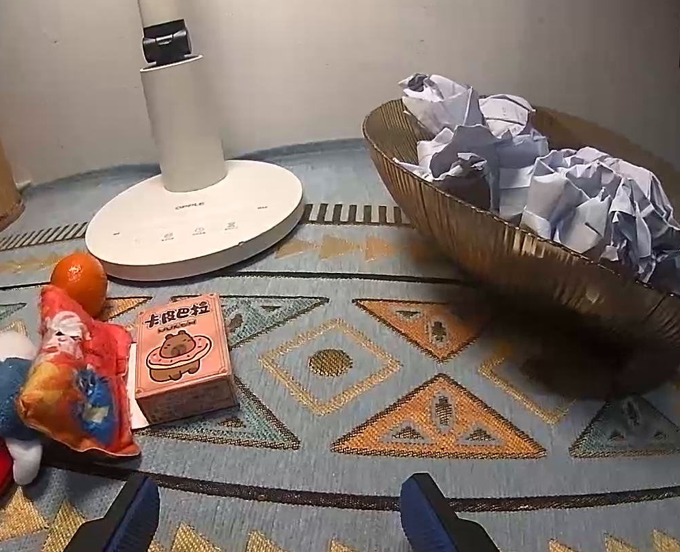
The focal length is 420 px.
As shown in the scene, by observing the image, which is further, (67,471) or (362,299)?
(362,299)

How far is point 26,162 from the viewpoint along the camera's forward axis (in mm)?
365

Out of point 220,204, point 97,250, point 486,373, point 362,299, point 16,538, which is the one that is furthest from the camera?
point 220,204

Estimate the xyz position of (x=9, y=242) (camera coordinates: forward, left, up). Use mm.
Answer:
(309, 303, 50)

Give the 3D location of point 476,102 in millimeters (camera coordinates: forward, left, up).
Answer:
(253, -91, 117)

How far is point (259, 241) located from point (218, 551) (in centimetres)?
17.4

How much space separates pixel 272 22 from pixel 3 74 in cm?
28.4

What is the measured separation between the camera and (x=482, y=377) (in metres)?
0.18

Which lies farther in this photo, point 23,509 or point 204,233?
point 204,233

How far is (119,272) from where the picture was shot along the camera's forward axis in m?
0.23

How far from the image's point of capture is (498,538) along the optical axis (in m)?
0.12

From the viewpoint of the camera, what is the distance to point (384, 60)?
0.32 m

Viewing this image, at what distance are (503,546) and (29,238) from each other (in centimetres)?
40.9

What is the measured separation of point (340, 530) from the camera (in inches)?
4.84

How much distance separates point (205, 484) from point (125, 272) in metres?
0.15

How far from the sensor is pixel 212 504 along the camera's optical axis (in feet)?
0.42

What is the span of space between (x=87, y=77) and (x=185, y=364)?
33.1 centimetres

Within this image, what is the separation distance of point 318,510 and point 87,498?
92mm

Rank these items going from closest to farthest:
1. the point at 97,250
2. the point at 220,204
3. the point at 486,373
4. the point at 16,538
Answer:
1. the point at 16,538
2. the point at 486,373
3. the point at 97,250
4. the point at 220,204

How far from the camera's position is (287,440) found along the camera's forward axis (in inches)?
6.01

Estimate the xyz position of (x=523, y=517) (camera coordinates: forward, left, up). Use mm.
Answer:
(125, -71, -82)

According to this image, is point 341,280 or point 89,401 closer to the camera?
point 89,401

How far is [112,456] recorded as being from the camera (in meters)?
0.13
